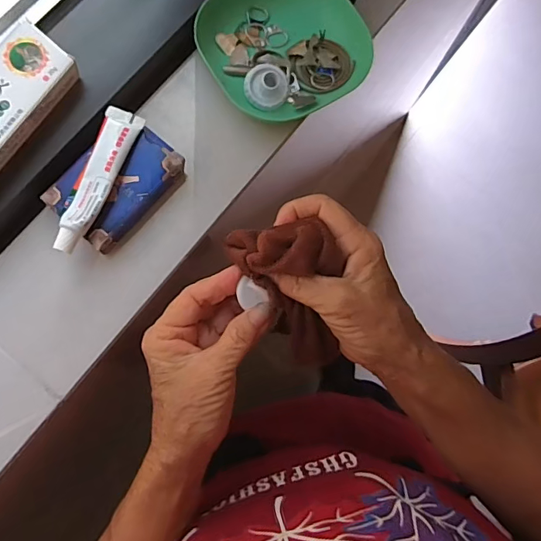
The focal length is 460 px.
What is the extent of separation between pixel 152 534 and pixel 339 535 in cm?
11.9

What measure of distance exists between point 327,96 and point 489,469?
11.32 inches

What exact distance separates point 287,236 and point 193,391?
0.370ft

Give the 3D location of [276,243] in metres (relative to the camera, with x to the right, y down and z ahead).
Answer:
(0.003, -0.017, 0.278)

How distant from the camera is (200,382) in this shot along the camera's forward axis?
0.289 m

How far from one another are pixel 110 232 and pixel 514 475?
1.026ft

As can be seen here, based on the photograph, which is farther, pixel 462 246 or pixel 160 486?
pixel 462 246

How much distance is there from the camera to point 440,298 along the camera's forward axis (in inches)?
53.18

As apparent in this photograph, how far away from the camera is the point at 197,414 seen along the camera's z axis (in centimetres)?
28.6

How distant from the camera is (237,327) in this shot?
298 millimetres

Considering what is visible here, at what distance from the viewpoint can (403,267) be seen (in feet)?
4.550

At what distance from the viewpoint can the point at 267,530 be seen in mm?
303

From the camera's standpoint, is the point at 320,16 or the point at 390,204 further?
the point at 390,204

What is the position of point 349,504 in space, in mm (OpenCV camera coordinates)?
(48, 143, 301)

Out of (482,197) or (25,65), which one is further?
(482,197)

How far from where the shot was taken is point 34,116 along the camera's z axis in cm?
30.0

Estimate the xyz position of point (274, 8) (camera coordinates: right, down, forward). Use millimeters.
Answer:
(4, -223, 376)

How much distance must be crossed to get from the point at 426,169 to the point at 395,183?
0.301 feet

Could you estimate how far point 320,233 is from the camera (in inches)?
11.25

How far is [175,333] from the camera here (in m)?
0.302

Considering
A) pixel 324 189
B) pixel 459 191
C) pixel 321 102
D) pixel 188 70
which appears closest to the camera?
pixel 321 102

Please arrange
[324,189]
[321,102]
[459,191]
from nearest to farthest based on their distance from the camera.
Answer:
[321,102]
[459,191]
[324,189]

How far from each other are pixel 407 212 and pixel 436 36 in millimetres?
844
